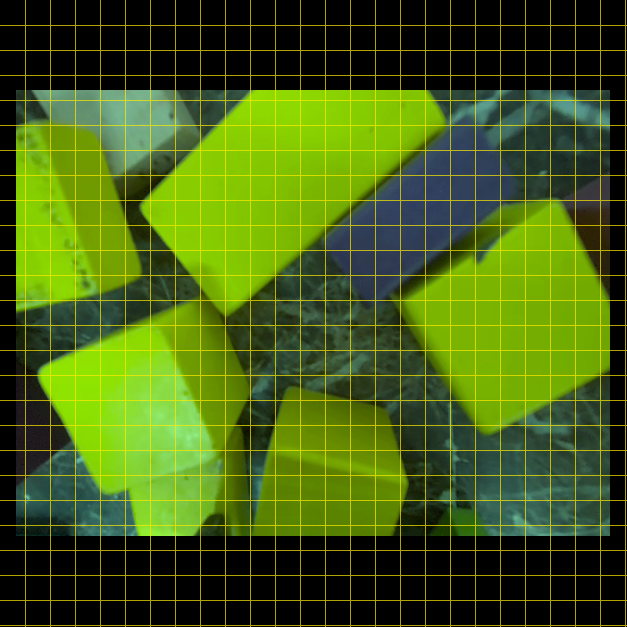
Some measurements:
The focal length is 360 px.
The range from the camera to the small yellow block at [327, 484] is 78mm.
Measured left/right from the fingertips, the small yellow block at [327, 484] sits 5mm right.
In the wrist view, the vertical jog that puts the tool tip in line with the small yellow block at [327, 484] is 24mm up.
